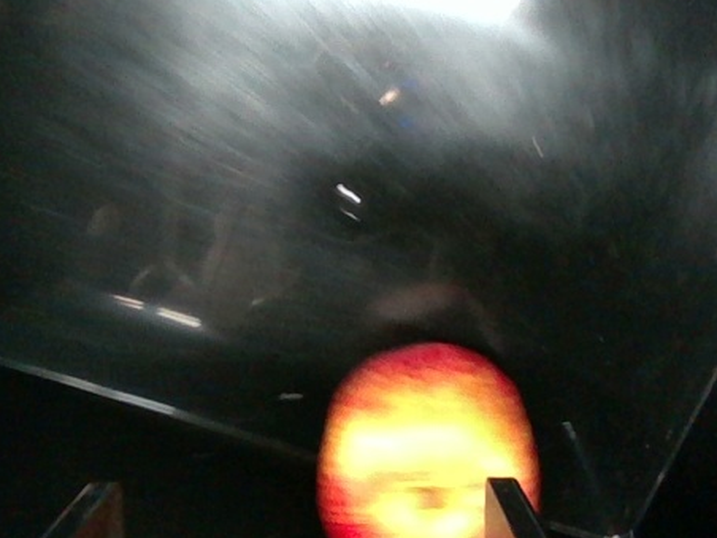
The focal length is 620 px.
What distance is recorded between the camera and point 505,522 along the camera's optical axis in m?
0.130

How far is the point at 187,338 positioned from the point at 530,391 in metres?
0.142

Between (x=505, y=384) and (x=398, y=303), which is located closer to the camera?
(x=505, y=384)

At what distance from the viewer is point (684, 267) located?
22.7cm

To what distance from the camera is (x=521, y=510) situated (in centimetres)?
13.2

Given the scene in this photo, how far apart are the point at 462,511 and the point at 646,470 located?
0.353ft

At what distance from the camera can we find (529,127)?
0.216 meters

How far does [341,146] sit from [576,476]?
0.167m

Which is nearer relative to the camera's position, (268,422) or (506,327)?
(506,327)

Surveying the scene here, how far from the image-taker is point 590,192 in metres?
0.222

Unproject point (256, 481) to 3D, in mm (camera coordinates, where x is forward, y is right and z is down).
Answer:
(248, -41, 86)

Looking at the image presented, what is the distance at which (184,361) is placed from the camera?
260mm

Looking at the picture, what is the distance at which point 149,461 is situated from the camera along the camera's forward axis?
0.798 feet

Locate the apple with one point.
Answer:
[424,465]

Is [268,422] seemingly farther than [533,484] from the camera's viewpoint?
Yes

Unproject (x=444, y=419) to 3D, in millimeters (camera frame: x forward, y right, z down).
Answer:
(197, 27, 48)

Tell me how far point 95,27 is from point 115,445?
0.161m

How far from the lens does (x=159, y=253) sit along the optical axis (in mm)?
246
